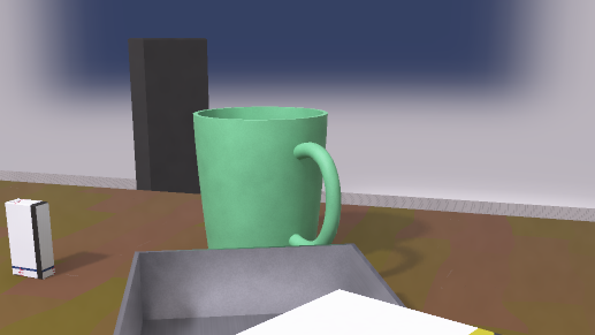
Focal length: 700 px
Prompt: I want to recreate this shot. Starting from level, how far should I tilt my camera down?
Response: 10 degrees

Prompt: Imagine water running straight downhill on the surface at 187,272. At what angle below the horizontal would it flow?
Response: 90 degrees

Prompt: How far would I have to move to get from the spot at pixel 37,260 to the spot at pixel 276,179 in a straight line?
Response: 179 millimetres

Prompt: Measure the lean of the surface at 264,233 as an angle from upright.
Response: 6 degrees

